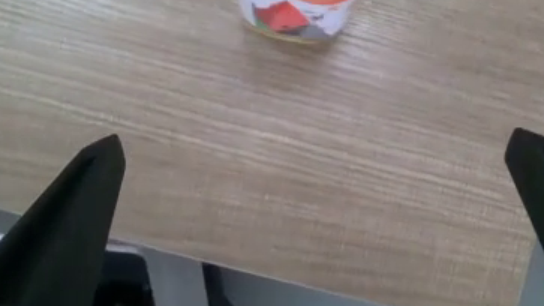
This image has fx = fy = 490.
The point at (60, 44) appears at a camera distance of 30 centimetres.
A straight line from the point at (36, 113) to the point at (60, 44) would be 4 centimetres long.
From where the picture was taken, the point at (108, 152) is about 11 centimetres away.
